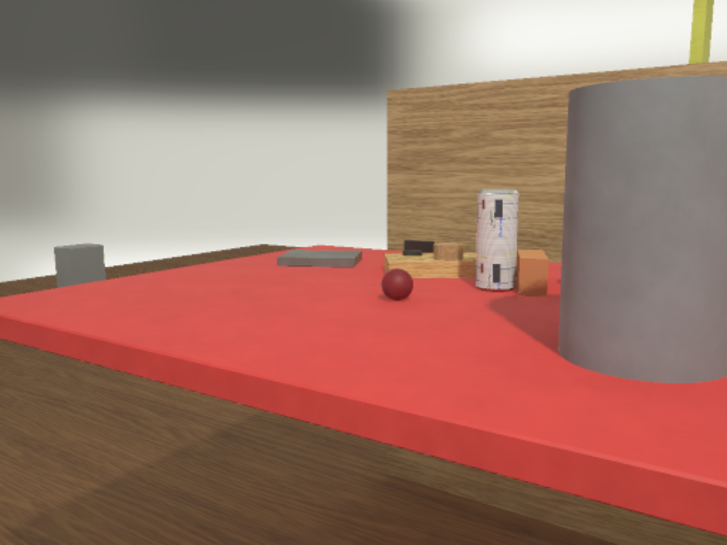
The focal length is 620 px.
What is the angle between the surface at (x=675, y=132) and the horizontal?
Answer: 90 deg
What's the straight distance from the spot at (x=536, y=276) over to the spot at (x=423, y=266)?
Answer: 18.9 cm
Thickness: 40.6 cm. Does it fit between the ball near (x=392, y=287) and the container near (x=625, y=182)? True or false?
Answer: false
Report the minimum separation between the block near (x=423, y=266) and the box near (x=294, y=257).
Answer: 5.1 cm
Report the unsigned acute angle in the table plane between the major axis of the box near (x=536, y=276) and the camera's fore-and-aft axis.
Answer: 12 deg
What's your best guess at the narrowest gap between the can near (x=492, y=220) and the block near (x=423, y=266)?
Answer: 6.4 cm
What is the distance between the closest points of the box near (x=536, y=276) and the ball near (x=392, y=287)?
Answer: 14.0 cm
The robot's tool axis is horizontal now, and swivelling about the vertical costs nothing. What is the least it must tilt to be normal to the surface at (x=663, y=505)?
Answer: 0 deg
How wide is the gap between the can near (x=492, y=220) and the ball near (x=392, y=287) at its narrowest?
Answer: 10.8 cm
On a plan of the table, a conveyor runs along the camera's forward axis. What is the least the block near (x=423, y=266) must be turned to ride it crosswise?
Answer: 2 deg
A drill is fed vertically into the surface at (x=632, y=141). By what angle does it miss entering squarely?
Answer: 90 deg
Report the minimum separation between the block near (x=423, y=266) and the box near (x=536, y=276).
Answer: 5.1 cm
